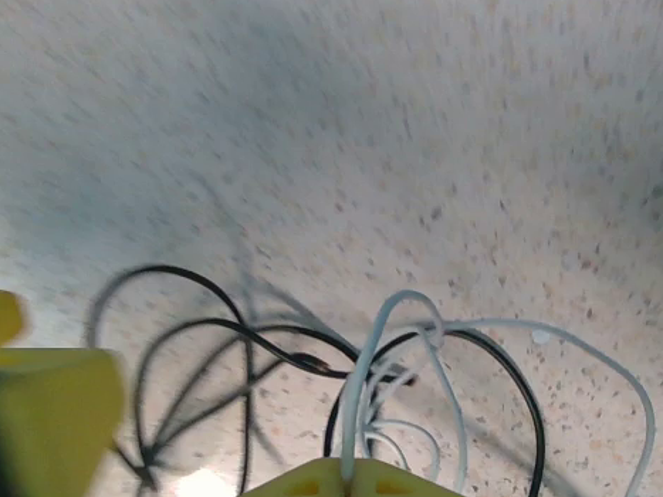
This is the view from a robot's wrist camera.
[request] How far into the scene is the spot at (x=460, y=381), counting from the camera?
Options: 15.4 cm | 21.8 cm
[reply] 21.8 cm
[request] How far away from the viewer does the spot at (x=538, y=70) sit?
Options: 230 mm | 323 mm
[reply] 230 mm
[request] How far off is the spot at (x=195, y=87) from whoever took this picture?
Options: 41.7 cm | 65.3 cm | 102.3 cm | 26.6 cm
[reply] 26.6 cm
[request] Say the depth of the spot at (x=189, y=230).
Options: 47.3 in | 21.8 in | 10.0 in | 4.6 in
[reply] 10.0 in
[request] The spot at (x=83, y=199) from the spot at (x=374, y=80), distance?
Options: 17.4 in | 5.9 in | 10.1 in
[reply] 5.9 in
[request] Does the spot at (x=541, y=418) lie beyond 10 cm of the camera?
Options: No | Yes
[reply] Yes
